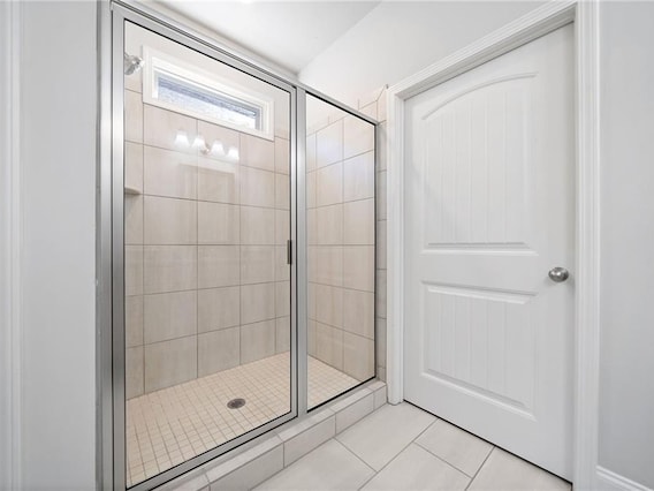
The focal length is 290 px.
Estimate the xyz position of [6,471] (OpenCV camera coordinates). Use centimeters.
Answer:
(-71, 50, 64)

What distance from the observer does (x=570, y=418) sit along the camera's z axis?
1.11 m

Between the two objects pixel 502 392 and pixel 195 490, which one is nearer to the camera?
pixel 195 490

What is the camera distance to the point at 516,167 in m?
1.24

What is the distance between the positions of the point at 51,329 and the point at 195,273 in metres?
0.94

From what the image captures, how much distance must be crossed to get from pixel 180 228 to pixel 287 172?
0.68 meters

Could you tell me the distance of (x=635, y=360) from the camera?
95cm

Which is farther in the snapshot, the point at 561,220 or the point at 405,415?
the point at 405,415

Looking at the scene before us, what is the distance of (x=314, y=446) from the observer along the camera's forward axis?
1.30m

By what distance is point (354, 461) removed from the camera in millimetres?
1223

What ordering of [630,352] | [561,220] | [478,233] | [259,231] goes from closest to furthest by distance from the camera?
[630,352] → [561,220] → [478,233] → [259,231]

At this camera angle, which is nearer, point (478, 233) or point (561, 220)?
point (561, 220)

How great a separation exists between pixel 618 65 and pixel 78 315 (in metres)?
1.81

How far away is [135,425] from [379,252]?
1390 millimetres

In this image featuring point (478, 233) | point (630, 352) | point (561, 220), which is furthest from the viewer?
point (478, 233)

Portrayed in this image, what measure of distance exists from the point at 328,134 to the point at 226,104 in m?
0.60

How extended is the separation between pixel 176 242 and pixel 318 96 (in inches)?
43.4

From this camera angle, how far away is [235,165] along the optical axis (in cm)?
168

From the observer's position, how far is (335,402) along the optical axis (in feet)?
4.89

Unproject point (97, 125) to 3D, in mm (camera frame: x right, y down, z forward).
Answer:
(-646, -338, 806)

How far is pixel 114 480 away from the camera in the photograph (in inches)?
35.7

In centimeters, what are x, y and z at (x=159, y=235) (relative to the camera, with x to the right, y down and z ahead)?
(-87, -5, 149)

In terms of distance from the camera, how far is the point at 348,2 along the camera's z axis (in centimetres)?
176
